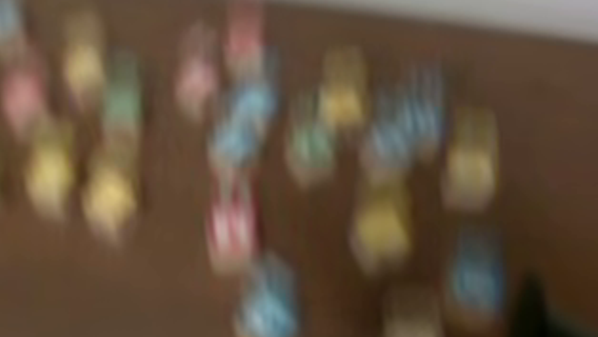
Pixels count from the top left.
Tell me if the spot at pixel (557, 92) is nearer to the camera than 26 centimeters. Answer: no
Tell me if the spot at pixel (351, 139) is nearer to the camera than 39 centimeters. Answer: no
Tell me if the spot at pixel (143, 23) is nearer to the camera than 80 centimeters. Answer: yes
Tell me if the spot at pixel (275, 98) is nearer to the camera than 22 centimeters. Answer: no
